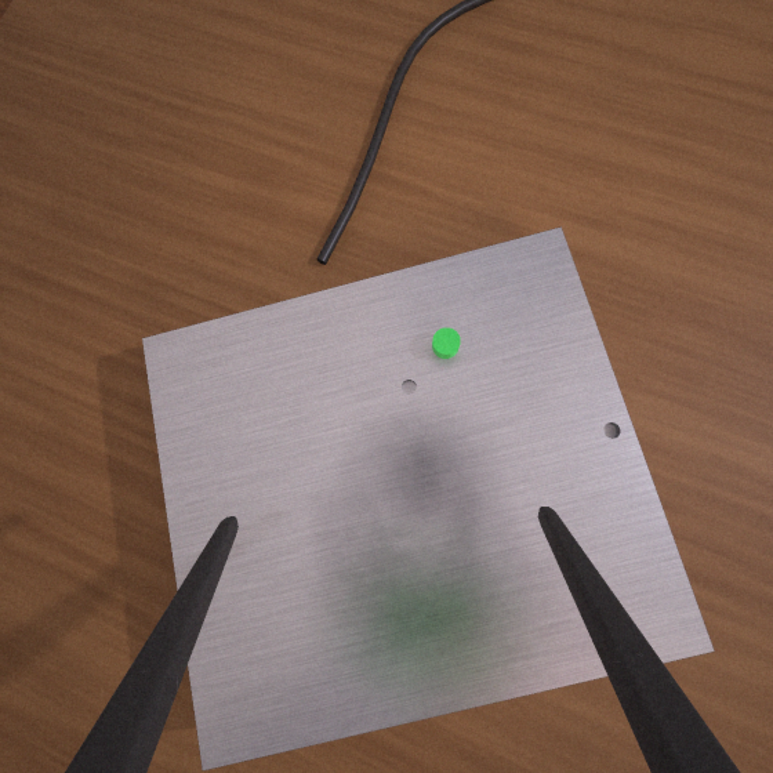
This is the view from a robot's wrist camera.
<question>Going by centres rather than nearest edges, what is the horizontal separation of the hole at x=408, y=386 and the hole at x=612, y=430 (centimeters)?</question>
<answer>7 cm.</answer>
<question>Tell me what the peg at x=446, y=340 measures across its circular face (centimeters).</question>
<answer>1 cm.</answer>
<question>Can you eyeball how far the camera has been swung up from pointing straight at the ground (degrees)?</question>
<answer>11 deg.</answer>
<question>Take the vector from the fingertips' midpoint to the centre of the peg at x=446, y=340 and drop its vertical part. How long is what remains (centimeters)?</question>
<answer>6 cm.</answer>
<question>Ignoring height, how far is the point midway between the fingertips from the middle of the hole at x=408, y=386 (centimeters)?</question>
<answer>4 cm.</answer>
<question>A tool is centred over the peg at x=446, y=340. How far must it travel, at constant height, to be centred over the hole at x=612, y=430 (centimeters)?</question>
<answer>7 cm.</answer>
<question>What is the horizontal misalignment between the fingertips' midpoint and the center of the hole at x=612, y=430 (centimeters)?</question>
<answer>8 cm.</answer>
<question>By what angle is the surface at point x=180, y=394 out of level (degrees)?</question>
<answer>0 deg.</answer>
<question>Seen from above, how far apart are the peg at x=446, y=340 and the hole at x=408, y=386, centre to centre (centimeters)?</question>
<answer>2 cm.</answer>
